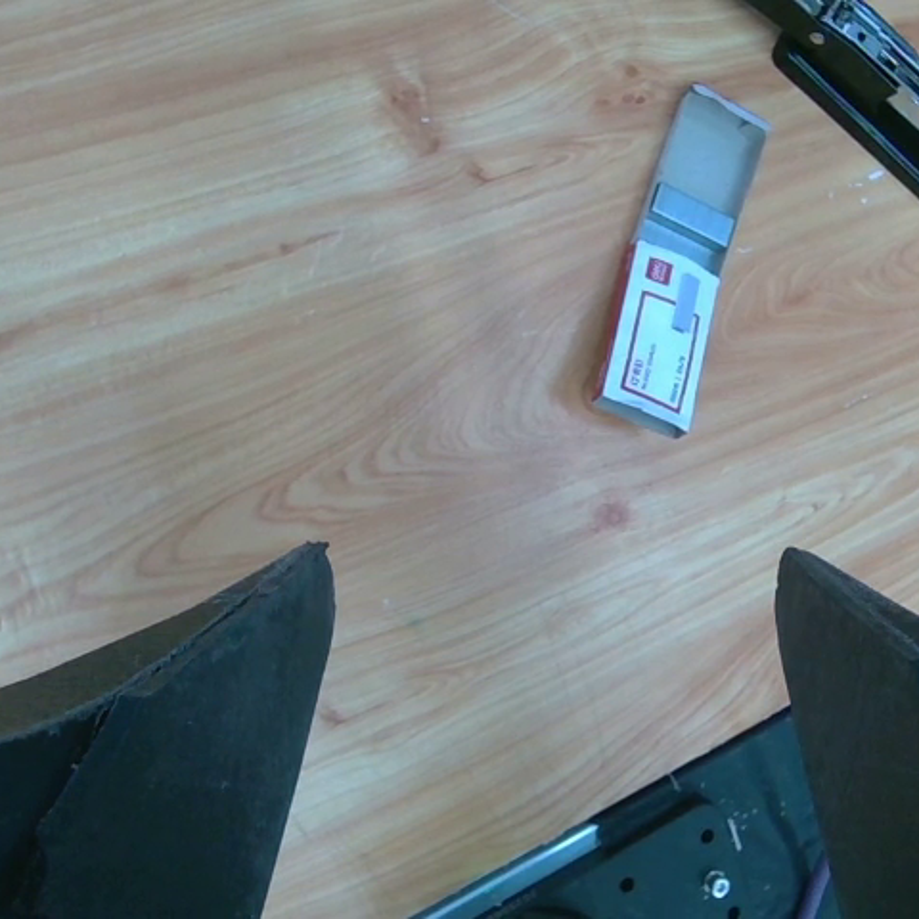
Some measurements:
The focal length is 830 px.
In the left-right direction, the box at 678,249 is displaced from the claw by 48 millimetres to the right.
In the left-right direction, the stapler at 847,58 is displaced from the claw by 118 millimetres to the right.
Along the gripper's pointing direction, the stapler at 847,58 lies ahead of the fingertips by 262 millimetres.
Along where the gripper points, the separation between its tips and the box is 196 millimetres.
